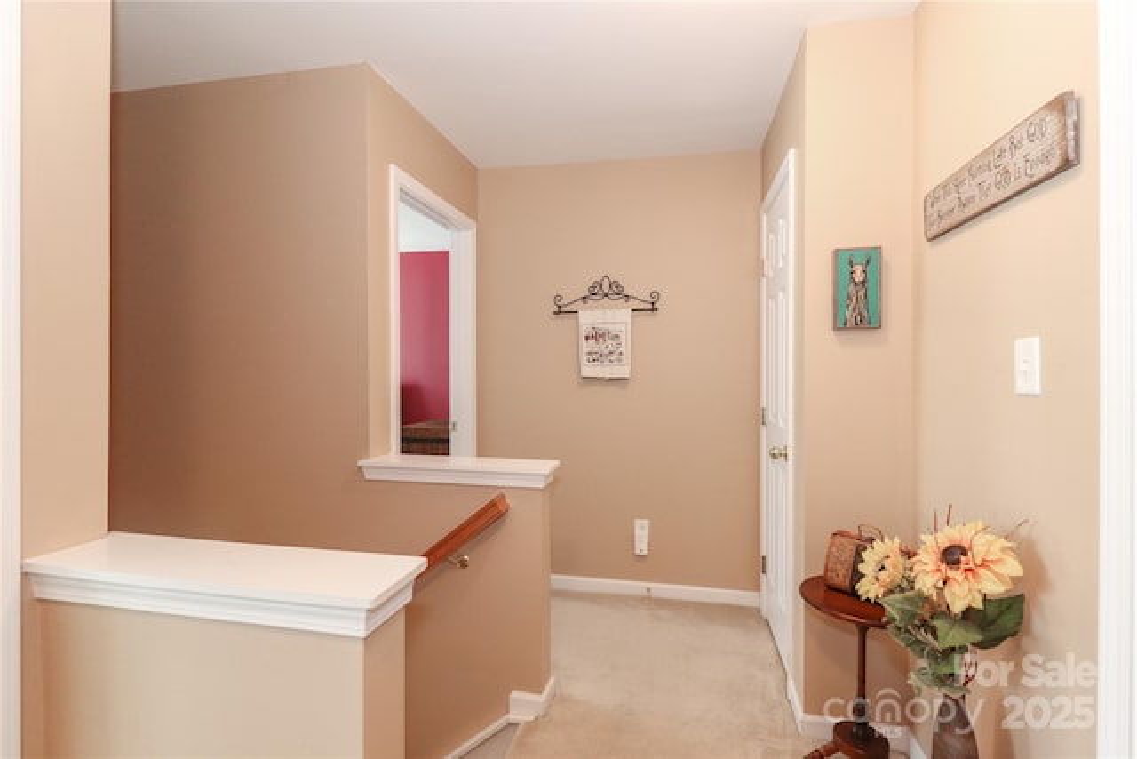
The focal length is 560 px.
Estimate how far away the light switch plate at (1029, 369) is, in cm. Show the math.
Edges: (1028, 337), (1027, 396)
True size ~ 12.8 cm
Apparent size = sqrt((1028 - 1027)**2 + (396 - 337)**2) = 59 px
Distance = focal length * true size / apparent size = 560 * 12.8 / 59 = 121.5 cm
